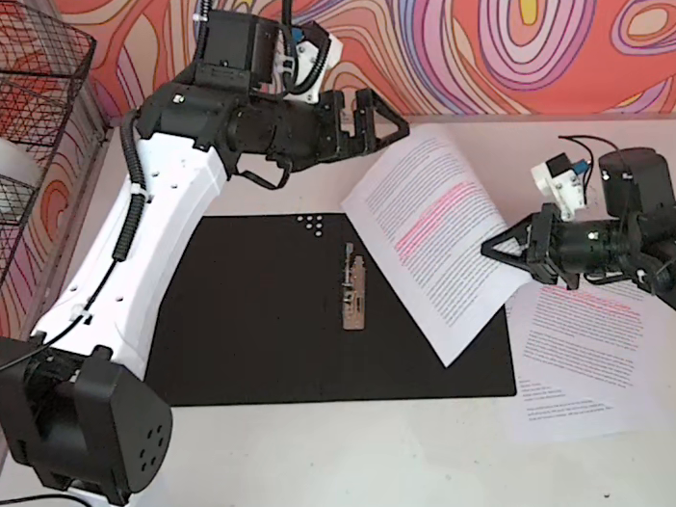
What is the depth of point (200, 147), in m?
0.544
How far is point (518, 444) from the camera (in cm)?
88.2
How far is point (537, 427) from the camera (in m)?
0.898
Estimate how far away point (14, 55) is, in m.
1.005
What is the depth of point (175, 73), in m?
1.203
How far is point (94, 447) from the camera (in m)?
0.465
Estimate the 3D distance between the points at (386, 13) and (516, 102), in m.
0.294
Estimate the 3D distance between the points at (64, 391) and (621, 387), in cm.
68.5
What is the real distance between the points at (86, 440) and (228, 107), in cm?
26.1
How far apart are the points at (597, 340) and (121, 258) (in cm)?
68.5
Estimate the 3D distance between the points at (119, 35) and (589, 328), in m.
0.861
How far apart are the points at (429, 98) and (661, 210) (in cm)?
63.5
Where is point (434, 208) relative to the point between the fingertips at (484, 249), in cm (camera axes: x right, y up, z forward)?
-5.7, 4.6, 5.9
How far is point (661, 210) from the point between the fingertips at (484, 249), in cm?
22.0
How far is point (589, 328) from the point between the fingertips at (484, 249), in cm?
24.8
